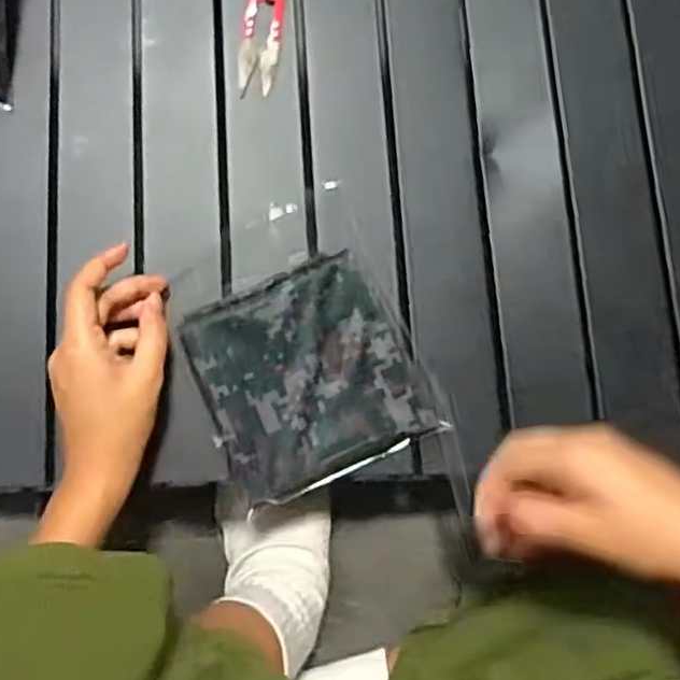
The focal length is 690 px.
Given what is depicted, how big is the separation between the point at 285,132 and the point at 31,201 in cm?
17.9

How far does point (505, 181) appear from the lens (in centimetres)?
49.4

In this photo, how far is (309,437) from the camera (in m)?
0.439

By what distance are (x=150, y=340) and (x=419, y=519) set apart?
0.260 m

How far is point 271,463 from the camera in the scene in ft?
1.424

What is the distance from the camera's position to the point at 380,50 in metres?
0.482

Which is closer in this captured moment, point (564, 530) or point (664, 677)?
point (564, 530)

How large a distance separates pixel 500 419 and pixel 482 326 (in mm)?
60

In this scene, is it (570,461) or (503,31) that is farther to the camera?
(503,31)

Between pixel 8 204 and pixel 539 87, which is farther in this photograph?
pixel 539 87

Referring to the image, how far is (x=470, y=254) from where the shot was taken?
482mm

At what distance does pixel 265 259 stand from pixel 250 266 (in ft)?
0.036

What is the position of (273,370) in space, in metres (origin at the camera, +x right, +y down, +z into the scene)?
(-0.044, 0.017, 0.435)

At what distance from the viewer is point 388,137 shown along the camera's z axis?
0.479 metres

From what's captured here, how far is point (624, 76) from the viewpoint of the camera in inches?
20.09

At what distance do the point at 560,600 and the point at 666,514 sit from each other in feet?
0.533

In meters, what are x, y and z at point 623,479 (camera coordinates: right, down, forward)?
(0.132, 0.064, 0.371)

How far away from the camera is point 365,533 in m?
0.555

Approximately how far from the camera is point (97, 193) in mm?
443

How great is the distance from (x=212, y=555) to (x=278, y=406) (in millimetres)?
158

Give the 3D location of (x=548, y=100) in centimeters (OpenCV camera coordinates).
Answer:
(14.2, -17.1, 49.9)

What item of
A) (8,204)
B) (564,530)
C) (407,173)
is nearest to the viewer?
(564,530)

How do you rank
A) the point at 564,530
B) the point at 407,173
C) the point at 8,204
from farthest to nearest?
the point at 407,173
the point at 8,204
the point at 564,530
